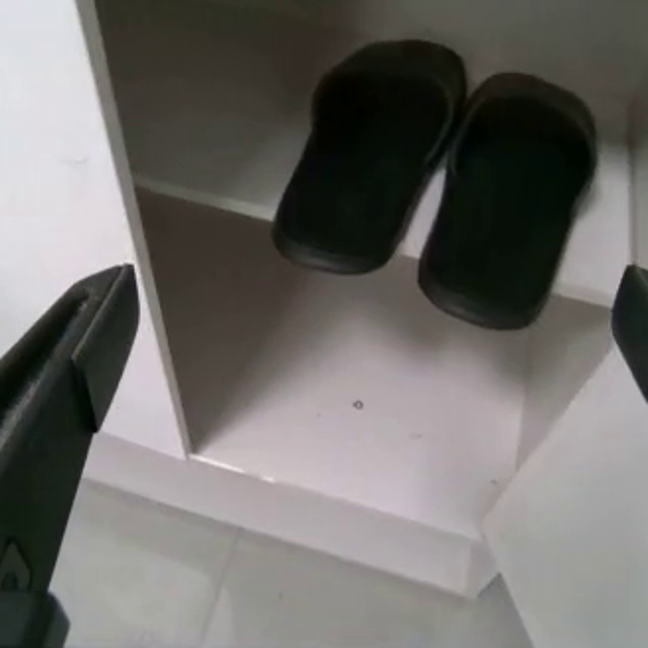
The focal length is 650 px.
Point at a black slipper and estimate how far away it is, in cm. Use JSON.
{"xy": [390, 95], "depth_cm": 41.6}
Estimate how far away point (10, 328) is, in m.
0.430
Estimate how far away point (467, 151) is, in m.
0.391
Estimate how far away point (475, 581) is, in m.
0.597
